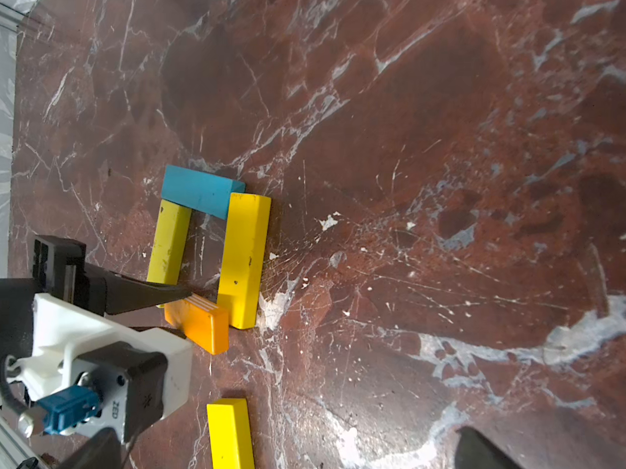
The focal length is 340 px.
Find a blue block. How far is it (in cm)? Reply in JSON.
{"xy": [200, 190], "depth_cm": 27.4}
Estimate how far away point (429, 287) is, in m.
0.179
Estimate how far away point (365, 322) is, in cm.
20.0
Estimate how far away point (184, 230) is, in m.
0.301
